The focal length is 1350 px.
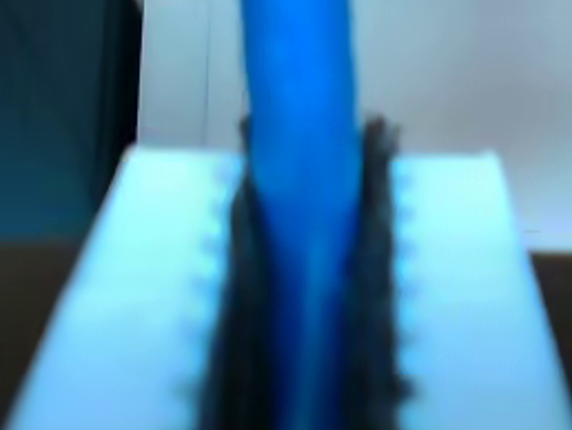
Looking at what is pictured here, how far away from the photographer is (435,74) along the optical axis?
6.260ft

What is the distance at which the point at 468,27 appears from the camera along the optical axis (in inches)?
76.44

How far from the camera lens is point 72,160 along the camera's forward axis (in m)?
1.574

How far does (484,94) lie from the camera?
6.175ft

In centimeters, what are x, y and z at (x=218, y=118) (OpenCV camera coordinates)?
(-9.3, -13.3, 186.8)

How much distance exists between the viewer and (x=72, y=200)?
5.118 ft

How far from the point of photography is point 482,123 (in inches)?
73.21

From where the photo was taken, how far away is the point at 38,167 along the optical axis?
1.439 m

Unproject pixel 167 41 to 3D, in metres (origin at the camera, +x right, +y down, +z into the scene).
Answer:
(-0.170, -0.250, 1.940)

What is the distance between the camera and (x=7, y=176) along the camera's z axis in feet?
4.371

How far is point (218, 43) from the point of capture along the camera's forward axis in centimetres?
193.3

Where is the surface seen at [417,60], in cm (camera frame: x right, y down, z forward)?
(18.9, -22.1, 192.2)
